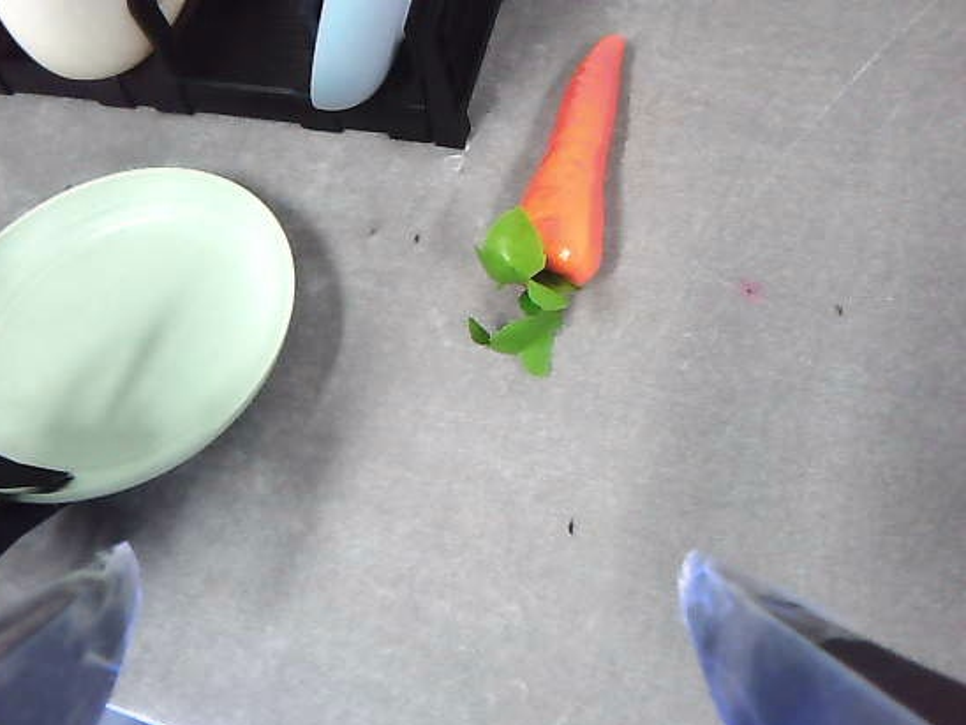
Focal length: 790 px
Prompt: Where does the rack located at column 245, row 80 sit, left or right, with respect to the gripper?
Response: left

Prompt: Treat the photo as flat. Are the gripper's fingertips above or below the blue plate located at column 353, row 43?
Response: below

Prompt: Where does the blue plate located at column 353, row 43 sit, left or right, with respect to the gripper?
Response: left

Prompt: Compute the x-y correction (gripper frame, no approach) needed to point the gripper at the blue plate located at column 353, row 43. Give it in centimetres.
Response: left by 2.4 / up by 9.7

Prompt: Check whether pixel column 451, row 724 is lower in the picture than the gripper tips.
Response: yes

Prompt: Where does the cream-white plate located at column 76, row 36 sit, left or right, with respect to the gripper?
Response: left

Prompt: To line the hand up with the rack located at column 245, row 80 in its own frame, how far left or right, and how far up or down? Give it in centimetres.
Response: left by 9.1 / up by 8.8

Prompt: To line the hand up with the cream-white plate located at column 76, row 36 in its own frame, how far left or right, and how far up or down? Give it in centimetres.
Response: left by 15.8 / up by 10.5

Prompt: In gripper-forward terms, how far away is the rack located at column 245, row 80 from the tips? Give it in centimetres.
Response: 35.6

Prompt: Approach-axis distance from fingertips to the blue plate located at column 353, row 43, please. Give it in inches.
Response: 9.1

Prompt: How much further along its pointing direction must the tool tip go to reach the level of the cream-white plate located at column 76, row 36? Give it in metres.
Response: 0.299

